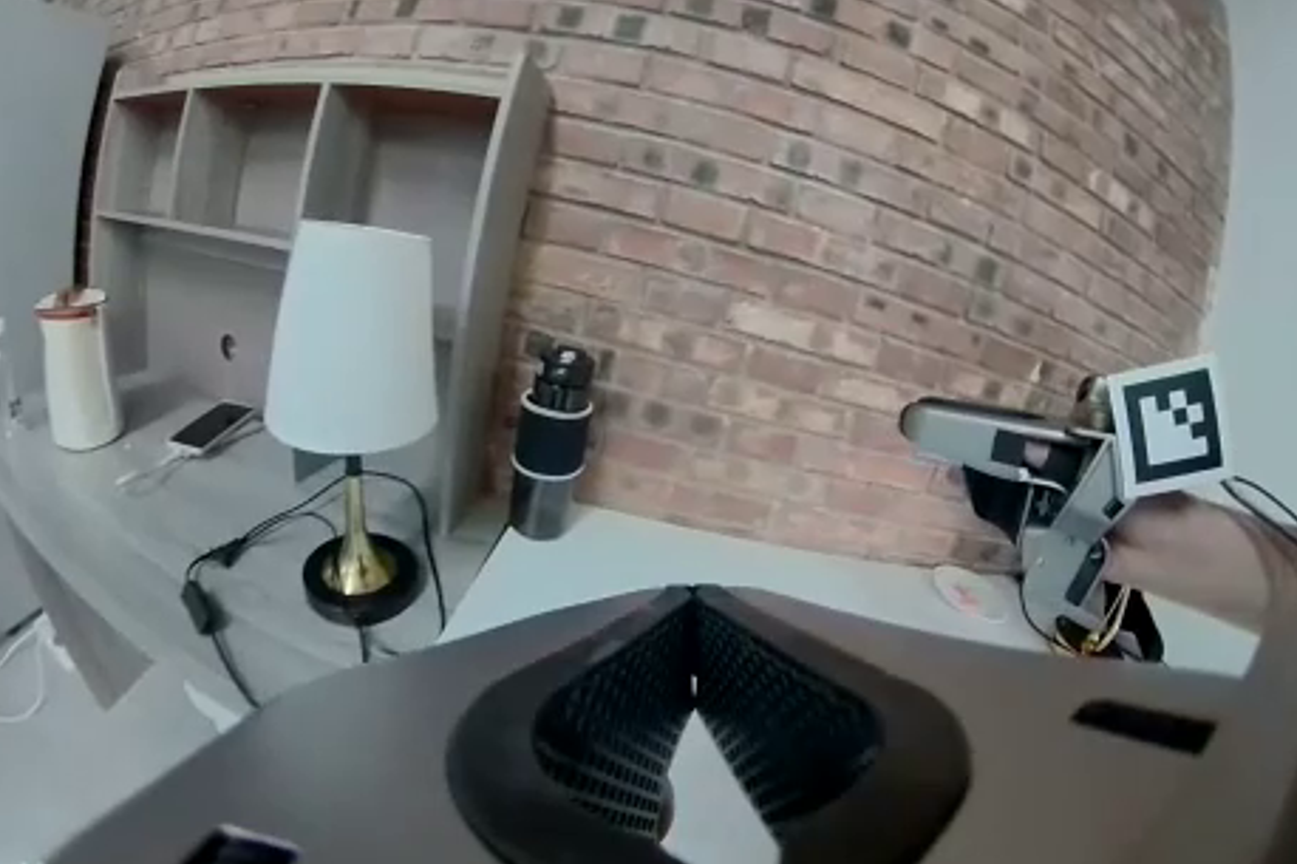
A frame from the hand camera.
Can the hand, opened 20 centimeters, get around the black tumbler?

yep

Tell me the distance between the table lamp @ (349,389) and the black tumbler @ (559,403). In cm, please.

Straight line: 23.9 centimeters.

